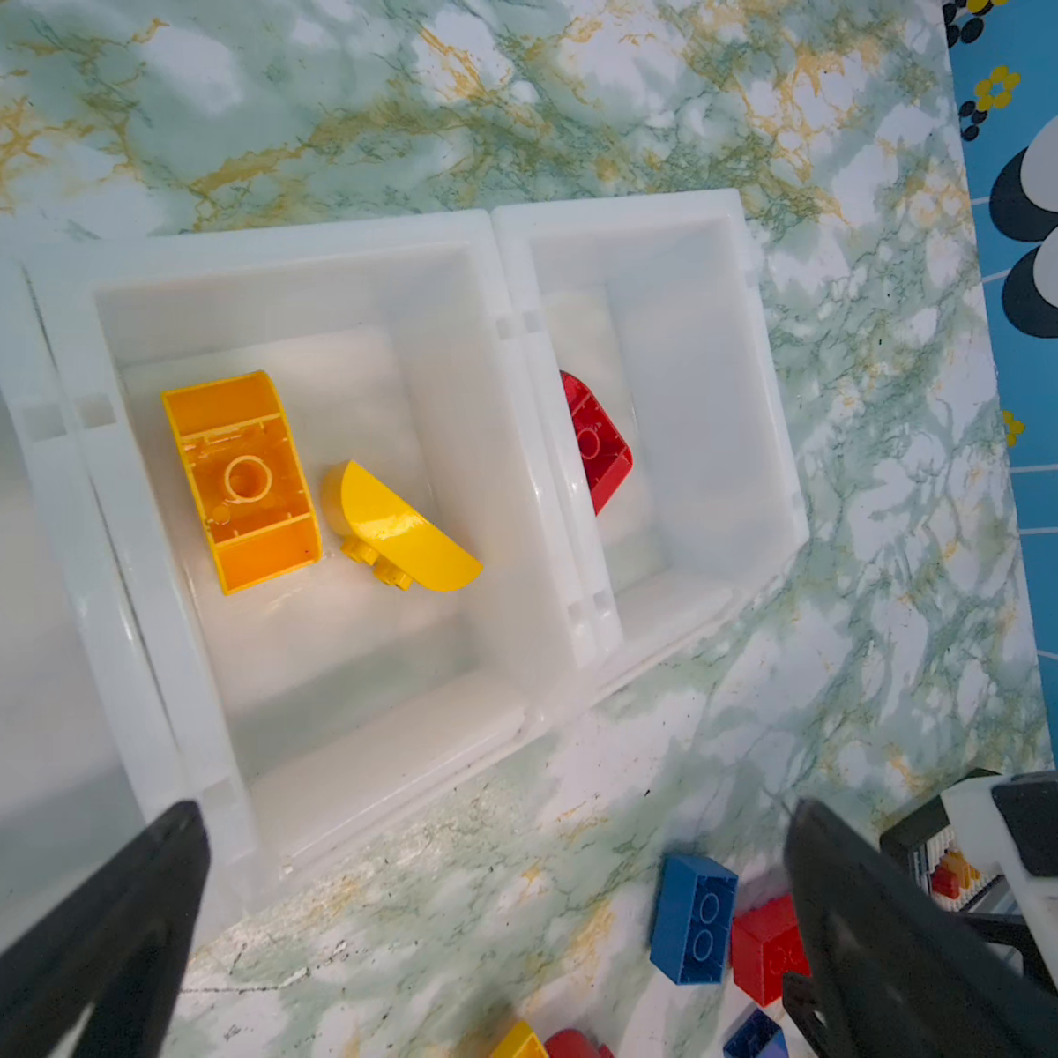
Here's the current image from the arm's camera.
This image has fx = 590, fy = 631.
Input: Pushing the small red two-stud plastic brick located at [765, 945] from its left side in the image, would it travel toward the middle or the edge of the photo?
Output: The edge
Input: Would pulling the small red two-stud plastic brick located at [765, 945] to the right bring it closer to the centre of the photo?
Output: No
Input: If each half of the frame held a separate inventory, which half's inventory, right or left, would contain the blue lego located at [700, 887]?
Output: Right
